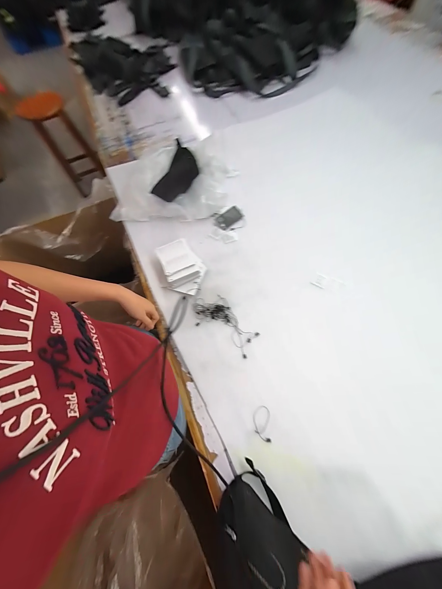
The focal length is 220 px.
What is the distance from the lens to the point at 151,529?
889 mm

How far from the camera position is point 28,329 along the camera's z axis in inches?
8.19

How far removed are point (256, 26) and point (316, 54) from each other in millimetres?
349

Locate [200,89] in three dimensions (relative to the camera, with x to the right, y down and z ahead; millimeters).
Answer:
(-99, -1027, 1075)

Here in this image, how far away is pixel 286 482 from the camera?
47.4 centimetres

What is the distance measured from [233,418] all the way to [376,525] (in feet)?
1.084

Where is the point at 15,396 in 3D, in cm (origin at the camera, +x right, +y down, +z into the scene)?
(-16.8, 8.4, 18.1)

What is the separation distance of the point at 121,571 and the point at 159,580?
145 millimetres

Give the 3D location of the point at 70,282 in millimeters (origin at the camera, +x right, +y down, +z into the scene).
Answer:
(-305, -25, 445)

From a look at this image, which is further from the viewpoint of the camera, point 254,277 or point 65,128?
point 65,128

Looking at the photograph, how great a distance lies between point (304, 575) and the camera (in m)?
0.295

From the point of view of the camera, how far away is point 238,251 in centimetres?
66.8

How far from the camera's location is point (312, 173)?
4.094 ft

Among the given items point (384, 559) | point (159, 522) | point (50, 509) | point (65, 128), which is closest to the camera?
point (50, 509)

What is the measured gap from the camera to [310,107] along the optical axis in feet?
3.355

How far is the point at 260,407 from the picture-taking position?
513 millimetres

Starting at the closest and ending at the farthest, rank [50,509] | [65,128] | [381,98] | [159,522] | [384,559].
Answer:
[50,509] → [384,559] → [159,522] → [381,98] → [65,128]

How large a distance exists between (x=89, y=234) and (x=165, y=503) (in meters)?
1.267

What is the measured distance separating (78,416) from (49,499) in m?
0.058

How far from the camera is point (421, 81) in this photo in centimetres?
101.0

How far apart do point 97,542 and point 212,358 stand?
109.1cm

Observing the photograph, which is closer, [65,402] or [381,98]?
[65,402]

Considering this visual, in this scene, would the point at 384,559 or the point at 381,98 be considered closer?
the point at 384,559
